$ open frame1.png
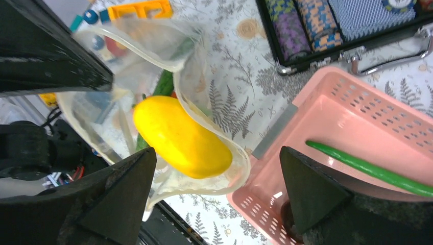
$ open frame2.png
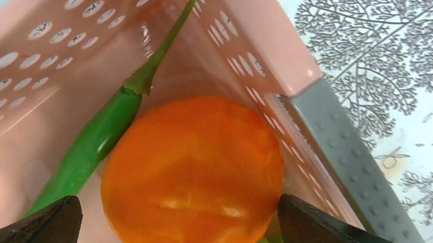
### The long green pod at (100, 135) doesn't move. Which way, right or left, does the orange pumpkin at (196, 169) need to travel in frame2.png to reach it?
Left

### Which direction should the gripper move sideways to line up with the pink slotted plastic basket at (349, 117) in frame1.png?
Right

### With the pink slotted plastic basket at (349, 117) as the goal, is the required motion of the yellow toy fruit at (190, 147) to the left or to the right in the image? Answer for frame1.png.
Right

